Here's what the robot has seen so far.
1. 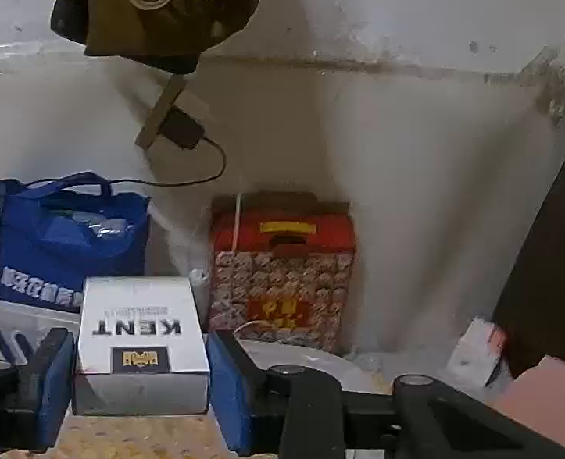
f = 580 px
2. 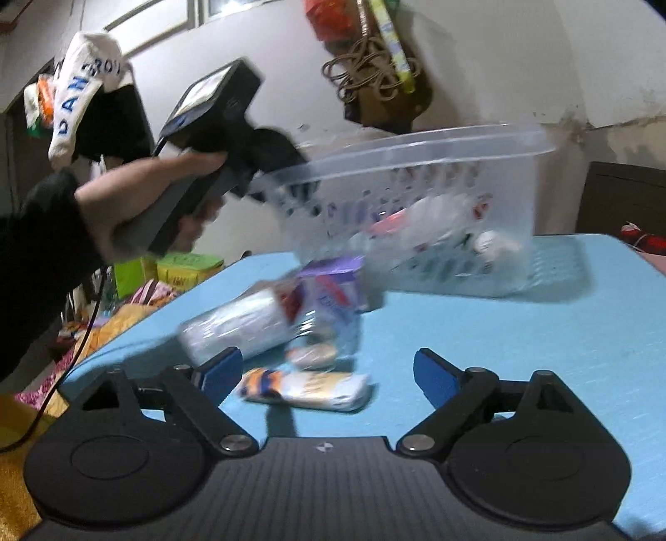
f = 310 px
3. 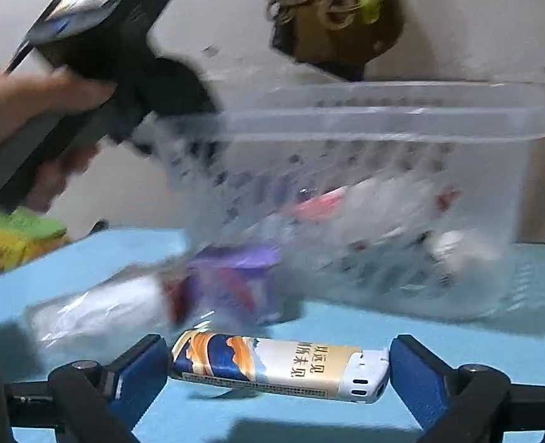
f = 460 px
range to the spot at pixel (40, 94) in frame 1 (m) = 0.892
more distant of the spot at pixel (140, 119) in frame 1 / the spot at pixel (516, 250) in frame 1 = spot at pixel (516, 250) in frame 1
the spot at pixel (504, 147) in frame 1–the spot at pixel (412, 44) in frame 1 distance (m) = 0.297
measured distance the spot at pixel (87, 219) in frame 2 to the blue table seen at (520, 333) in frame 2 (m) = 0.302
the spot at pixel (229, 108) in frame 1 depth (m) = 0.985
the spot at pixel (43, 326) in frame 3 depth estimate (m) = 0.199
